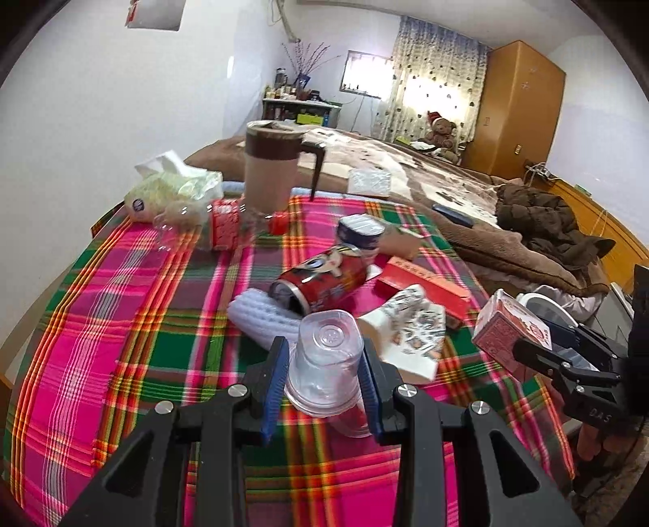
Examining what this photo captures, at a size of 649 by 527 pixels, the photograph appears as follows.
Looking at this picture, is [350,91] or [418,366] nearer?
[418,366]

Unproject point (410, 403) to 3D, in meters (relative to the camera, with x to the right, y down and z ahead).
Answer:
(0.028, 0.038, 0.068)

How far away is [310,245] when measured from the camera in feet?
1.025

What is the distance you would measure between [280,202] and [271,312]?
0.720 ft

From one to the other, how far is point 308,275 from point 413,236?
0.164 meters

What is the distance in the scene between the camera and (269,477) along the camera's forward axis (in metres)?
0.117

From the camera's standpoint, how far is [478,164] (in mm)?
1780

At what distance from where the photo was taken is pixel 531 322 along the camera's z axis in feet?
0.505

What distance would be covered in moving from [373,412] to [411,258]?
10.61 inches

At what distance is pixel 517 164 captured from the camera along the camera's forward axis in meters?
1.408

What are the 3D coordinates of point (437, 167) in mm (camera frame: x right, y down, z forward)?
(749, -724, 1359)

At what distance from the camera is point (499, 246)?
57.9 centimetres

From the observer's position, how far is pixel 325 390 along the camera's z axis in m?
0.114

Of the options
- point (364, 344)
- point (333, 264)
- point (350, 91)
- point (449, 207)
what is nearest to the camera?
point (364, 344)

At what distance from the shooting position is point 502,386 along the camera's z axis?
18.8 cm

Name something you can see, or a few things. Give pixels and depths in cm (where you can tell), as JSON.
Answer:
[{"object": "red drink can", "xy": [321, 280], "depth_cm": 19.5}, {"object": "white foam fruit sleeve", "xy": [260, 316], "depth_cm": 18.0}, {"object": "clear plastic cup", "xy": [327, 361]}, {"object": "crumpled printed paper cup", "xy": [406, 328], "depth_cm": 21.1}, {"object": "pink-and-green plaid tablecloth", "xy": [122, 324], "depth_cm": 17.1}]

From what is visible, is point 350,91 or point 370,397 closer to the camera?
point 370,397

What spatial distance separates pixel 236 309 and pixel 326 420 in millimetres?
108
